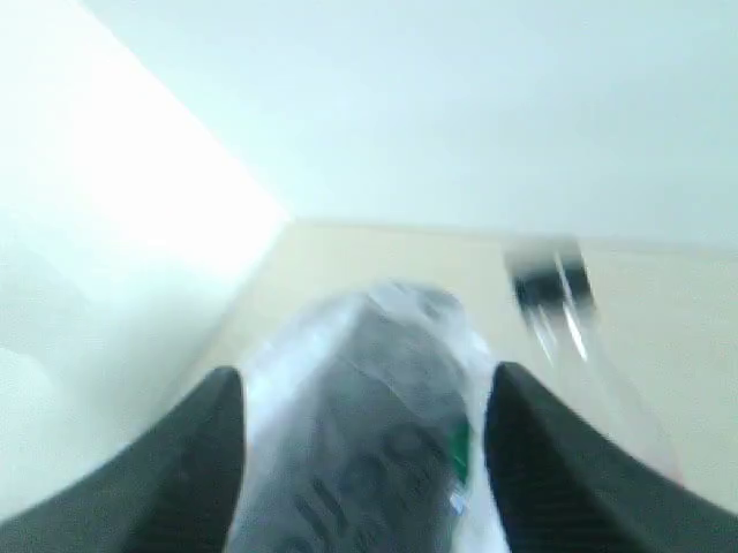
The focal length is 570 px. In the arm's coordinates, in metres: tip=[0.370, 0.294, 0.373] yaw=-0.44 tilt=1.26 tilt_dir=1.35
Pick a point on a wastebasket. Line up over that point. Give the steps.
Wastebasket: pixel (369, 438)
Going straight down, the gripper lands: below the image
Error right in the image ≈ -0.155 m
Error up in the image ≈ 0.159 m
Image right, in the arm's axes = (cos(yaw), sin(yaw)) = (cos(-0.44), sin(-0.44)) = (0.905, -0.426)
Image up, in the arm's axes = (-sin(yaw), cos(yaw)) = (0.426, 0.905)
Move = error right * image right + error up * image up = -0.155 * (0.905, -0.426) + 0.159 * (0.426, 0.905) = (-0.073, 0.210) m
New position = tip + move = (0.370, 0.294) + (-0.073, 0.210) = (0.297, 0.504) m
Distance to move = sqrt((-0.073)^2 + 0.210^2) = 0.222 m
Lined up to begin with (within 0.02 m)? 0.222 >= 0.02, so no
